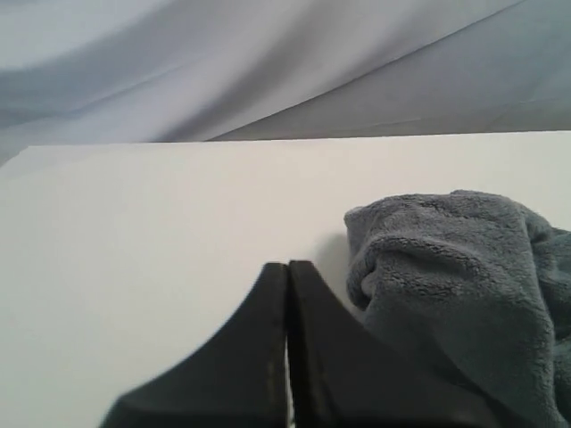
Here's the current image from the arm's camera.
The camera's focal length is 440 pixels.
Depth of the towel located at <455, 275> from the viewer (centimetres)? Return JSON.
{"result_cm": 26.9}
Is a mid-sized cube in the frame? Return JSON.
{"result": false}
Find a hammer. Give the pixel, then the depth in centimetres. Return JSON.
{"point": null, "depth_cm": null}
